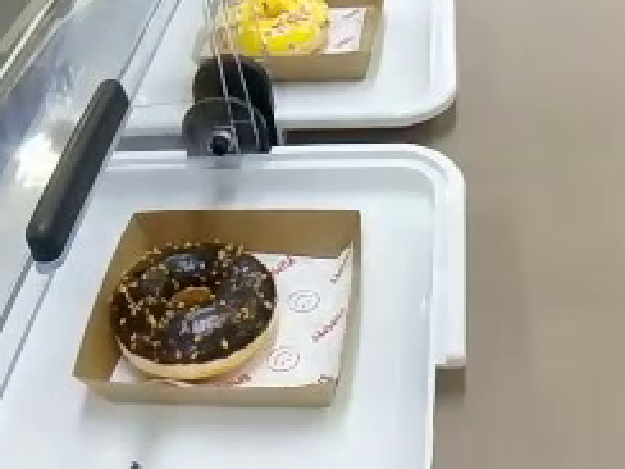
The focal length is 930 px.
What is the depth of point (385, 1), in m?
0.79
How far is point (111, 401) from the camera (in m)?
0.49
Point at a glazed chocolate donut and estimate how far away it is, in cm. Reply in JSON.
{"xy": [190, 311], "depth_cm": 49.8}
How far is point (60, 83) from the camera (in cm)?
40.0
